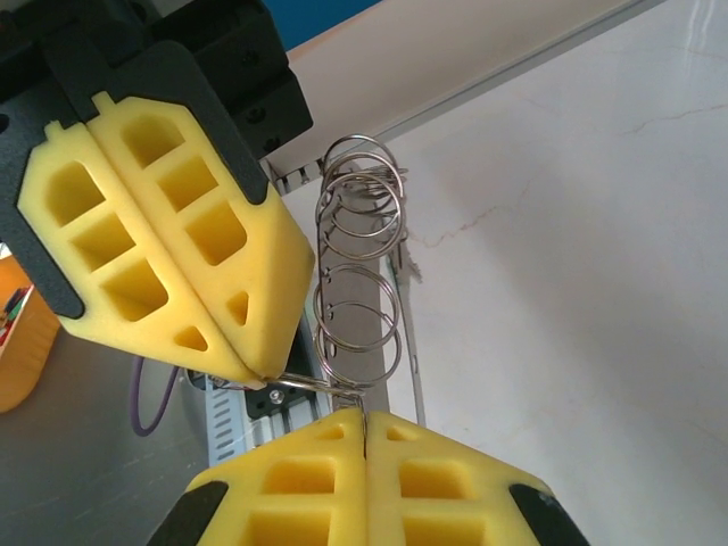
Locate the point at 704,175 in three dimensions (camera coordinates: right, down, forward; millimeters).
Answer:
(319, -91, 412)

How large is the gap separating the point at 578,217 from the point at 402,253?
0.179m

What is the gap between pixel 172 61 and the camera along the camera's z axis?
91 mm

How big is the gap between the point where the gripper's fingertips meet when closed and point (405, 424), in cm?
1.4

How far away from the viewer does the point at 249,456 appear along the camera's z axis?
0.236 feet

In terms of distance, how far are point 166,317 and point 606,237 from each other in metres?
0.420

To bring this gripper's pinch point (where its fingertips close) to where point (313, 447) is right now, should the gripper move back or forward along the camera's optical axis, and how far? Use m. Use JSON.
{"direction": "back", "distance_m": 0.020}

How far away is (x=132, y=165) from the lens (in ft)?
0.292

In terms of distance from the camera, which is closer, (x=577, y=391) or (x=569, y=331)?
(x=577, y=391)

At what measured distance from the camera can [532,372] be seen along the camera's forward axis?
363 millimetres

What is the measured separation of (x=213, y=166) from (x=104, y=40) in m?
0.036

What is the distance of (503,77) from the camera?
0.622m

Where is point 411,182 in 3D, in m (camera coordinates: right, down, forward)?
(0.060, -0.110, 0.546)

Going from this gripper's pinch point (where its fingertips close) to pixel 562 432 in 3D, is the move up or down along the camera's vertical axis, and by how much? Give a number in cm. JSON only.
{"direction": "down", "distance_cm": 8.5}

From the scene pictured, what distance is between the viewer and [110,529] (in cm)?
41.3

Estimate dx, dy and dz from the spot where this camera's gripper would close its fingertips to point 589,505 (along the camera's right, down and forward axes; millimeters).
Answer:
(152, 123, 205)

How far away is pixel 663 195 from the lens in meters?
0.415

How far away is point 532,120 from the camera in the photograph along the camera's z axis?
535 mm

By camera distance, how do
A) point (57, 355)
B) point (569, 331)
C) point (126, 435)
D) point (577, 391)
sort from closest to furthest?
point (577, 391) → point (569, 331) → point (126, 435) → point (57, 355)

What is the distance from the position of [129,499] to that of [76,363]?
22.4cm

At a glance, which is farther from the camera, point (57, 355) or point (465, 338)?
point (57, 355)

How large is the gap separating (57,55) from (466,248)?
406 millimetres

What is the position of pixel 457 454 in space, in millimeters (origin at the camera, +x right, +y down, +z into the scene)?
(16, 29, 72)

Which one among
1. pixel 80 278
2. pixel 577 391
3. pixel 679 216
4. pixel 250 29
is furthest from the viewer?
pixel 679 216

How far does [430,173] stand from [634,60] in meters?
0.280

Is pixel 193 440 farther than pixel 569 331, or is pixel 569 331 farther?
pixel 193 440

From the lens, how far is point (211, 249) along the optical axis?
9.4cm
